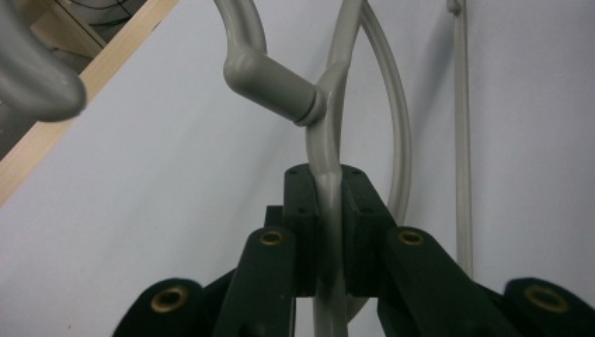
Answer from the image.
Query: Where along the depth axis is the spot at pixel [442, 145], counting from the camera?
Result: 21.5 centimeters
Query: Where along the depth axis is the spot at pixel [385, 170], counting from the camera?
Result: 21.7 centimeters
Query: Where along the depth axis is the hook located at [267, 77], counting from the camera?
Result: 6.9 centimeters
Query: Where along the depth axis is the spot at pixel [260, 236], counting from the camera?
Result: 7.1 centimeters
